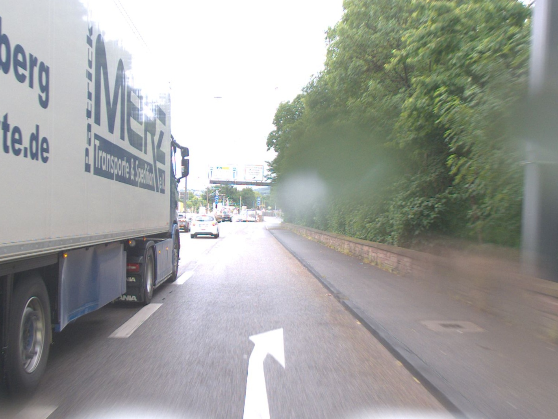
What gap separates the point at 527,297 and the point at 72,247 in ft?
19.8

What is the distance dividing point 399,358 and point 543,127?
15.8ft

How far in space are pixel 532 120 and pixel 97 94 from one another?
7.68m

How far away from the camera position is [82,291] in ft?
21.0

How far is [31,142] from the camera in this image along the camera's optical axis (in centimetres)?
465

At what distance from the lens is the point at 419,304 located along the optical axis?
10394mm

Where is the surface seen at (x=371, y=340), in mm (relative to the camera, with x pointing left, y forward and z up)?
(-1140, 7823, -1534)

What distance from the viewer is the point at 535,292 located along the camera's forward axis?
8.37 meters

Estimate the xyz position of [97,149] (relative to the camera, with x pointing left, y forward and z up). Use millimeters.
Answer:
(1905, 6621, 592)

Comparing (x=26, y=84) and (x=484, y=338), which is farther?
(x=484, y=338)

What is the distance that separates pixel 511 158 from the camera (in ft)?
38.3

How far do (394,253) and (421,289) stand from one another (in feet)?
14.7

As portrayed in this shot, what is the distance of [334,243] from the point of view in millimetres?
28493

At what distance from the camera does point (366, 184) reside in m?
24.9

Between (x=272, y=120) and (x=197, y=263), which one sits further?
(x=272, y=120)

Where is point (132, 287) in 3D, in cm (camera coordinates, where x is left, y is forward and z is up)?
(220, 952, -112)

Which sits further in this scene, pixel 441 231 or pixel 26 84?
pixel 441 231

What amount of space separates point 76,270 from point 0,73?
2571 millimetres

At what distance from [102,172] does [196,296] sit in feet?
17.5

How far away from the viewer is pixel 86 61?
245 inches

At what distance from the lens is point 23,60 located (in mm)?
4468

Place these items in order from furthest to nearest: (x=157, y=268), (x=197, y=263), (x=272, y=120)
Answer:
(x=272, y=120)
(x=197, y=263)
(x=157, y=268)

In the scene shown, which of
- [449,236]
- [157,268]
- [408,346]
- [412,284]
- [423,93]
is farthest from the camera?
[449,236]
